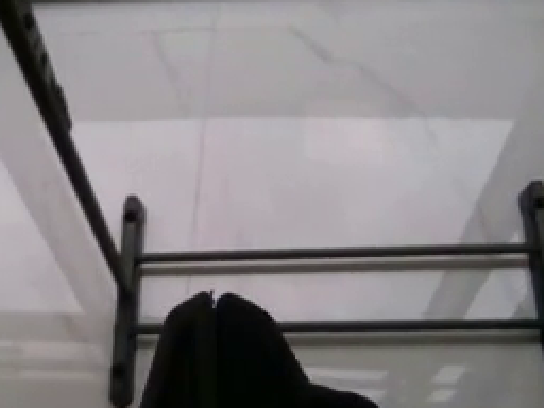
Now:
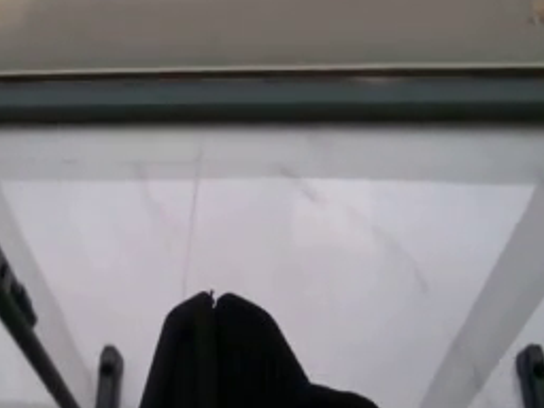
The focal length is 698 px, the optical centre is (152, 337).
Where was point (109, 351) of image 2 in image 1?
[132, 201]
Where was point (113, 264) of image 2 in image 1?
[133, 126]
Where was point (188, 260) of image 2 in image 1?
[204, 121]
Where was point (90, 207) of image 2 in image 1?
[109, 74]
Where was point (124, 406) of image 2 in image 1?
[147, 250]
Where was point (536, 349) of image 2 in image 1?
[538, 184]
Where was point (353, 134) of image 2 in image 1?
out of view
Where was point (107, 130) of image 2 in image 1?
[123, 2]
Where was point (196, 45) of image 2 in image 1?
out of view
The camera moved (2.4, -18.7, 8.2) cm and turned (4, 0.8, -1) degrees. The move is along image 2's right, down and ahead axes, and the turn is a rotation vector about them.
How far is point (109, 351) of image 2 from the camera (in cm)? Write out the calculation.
Same point in image 1: (132, 201)
Lens distortion: small
Corrected for the turn = (132, 201) rotated by (-4, -0.8, 1) degrees = (124, 251)
Disparity in y = 251 - 351 = -100 px
Pixels from centre = 251 - 337 = -86 px
Depth = (focal length * move down - pixels from centre * move ahead) / disparity = (698 * (-18.7) - (-86) * 8.2) / (-100) = (-13052.6 - (-705.2)) / (-100) = -12347.4 / (-100) = 123.5 cm
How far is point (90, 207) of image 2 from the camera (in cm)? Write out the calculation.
Same point in image 1: (109, 74)
Lens distortion: small
Corrected for the turn = (109, 74) rotated by (-4, -0.8, 1) degrees = (104, 127)
Disparity in y = 127 - 207 = -80 px
Pixels from centre = 127 - 337 = -210 px
Depth = (focal length * move down - pixels from centre * move ahead) / disparity = (698 * (-18.7) - (-210) * 8.2) / (-80) = (-13052.6 - (-1722)) / (-80) = -11330.6 / (-80) = 141.6 cm
